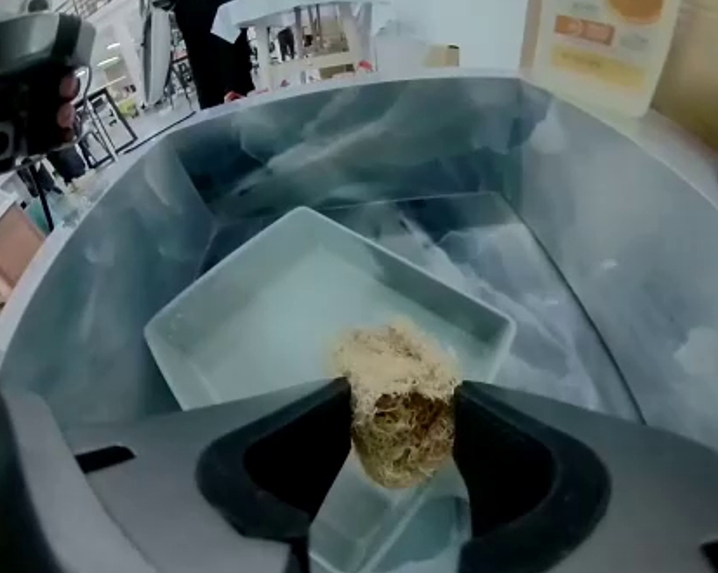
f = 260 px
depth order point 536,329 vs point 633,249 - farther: point 536,329
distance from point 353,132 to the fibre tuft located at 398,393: 22.0 cm
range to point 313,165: 24.2 cm
